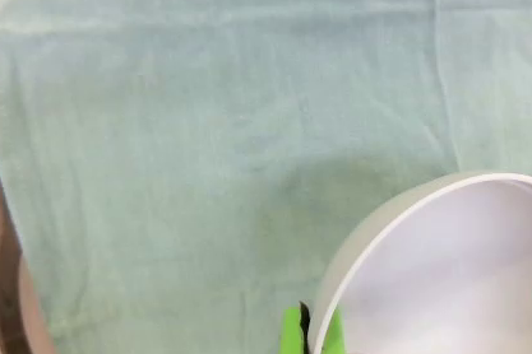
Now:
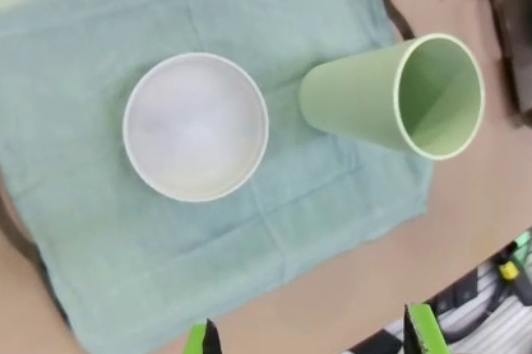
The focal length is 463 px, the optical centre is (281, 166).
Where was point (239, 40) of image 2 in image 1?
[508, 117]
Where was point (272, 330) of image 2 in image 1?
out of view
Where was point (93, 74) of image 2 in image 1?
[247, 136]
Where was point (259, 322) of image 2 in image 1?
out of view
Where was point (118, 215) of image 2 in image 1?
out of view
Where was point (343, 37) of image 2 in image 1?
out of view
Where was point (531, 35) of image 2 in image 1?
out of view
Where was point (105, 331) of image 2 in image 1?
out of view
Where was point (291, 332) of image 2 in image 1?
out of view
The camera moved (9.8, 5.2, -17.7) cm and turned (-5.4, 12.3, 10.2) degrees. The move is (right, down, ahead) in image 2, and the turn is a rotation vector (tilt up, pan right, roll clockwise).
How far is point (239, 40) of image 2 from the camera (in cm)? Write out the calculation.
Same point in image 1: (508, 117)
Lens distortion: too large to triangulate
Estimated depth ≈ 40.8 cm
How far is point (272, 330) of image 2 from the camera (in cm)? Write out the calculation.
Same point in image 1: out of view, so can't triangulate
Estimated depth ≈ 49.1 cm
